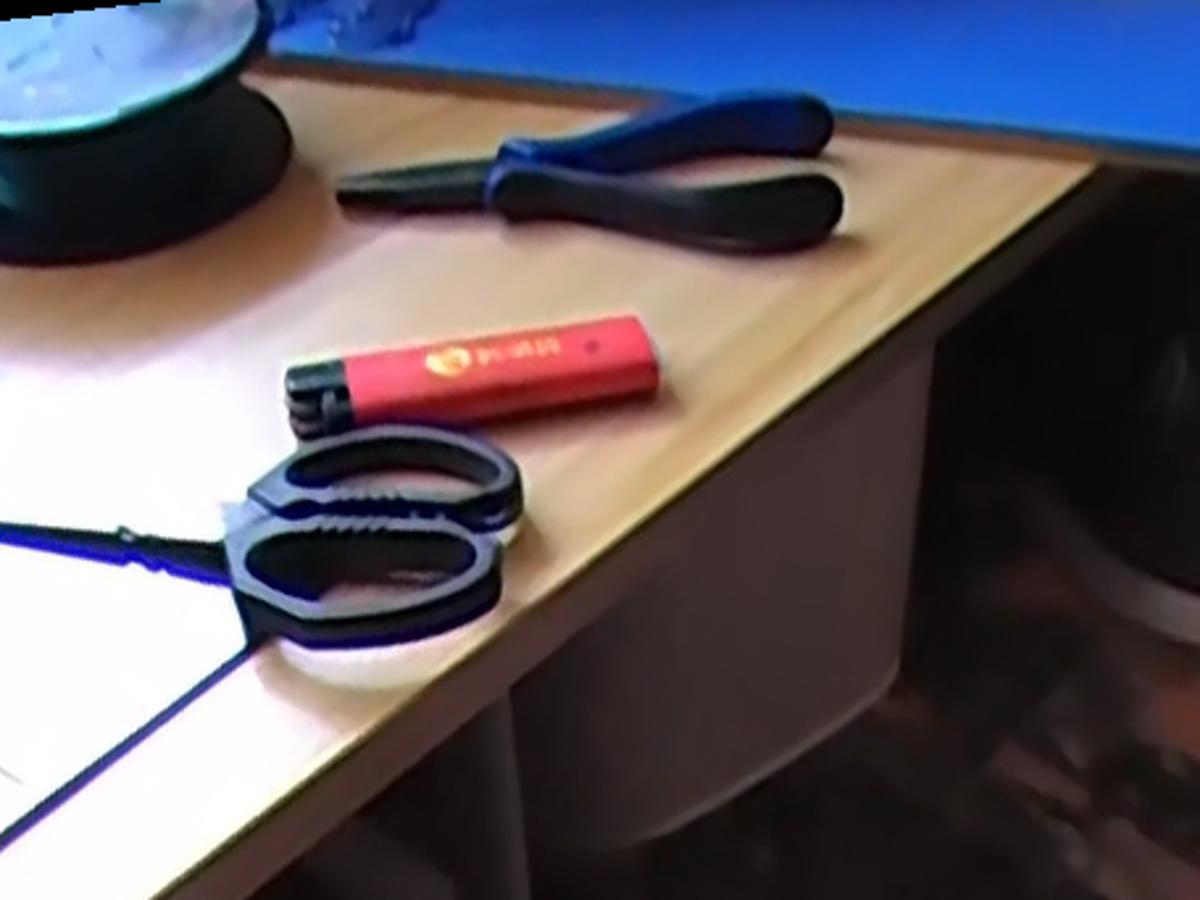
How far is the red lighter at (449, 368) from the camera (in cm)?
34.9
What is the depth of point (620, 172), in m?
0.41
